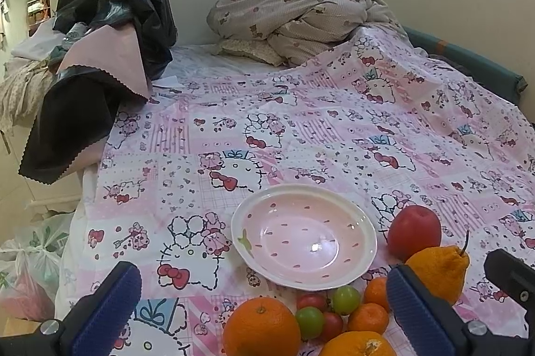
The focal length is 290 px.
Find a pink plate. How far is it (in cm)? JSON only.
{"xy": [303, 236], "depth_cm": 40.7}
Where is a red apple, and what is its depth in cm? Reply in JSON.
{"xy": [415, 228], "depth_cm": 34.9}
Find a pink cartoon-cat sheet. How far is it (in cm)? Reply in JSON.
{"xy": [376, 122], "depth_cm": 70.4}
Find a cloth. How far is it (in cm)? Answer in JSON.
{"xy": [301, 21], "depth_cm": 99.8}
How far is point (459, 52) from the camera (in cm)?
101.2
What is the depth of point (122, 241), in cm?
36.1
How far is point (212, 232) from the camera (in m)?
0.396
